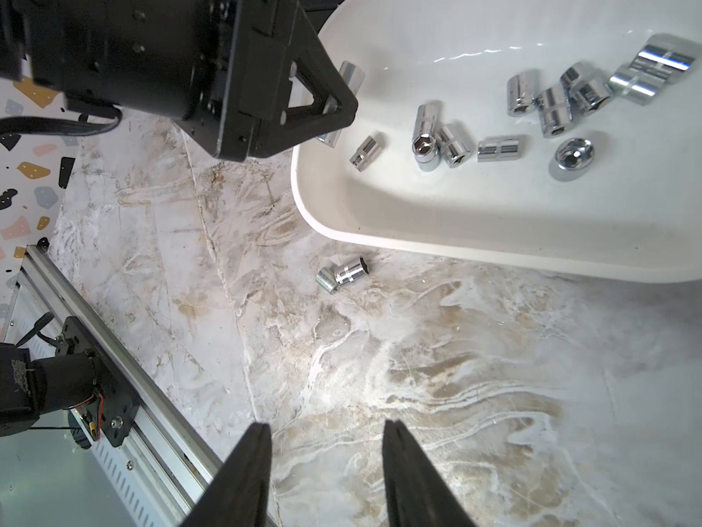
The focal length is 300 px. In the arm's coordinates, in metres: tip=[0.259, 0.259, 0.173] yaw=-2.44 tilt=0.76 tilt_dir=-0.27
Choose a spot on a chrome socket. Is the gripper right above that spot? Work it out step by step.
Chrome socket: pixel (522, 86)
Spot straight below the gripper: (426, 363)
Error right in the image ≈ 0.074 m
Error up in the image ≈ 0.179 m
Image right, in the arm's axes = (cos(yaw), sin(yaw)) = (cos(-2.44), sin(-2.44)) = (-0.764, -0.645)
Image up, in the arm's axes = (-sin(yaw), cos(yaw)) = (0.645, -0.764)
Move = error right × image right + error up × image up = 0.074 × (-0.764, -0.645) + 0.179 × (0.645, -0.764) = (0.059, -0.184) m
New position = tip + move = (0.259, 0.259) + (0.059, -0.184) = (0.318, 0.075) m
Distance to move = √(0.059² + (-0.184)²) = 0.193 m
Lined up (within 0.02 m)? 0.193 ≥ 0.02, so no
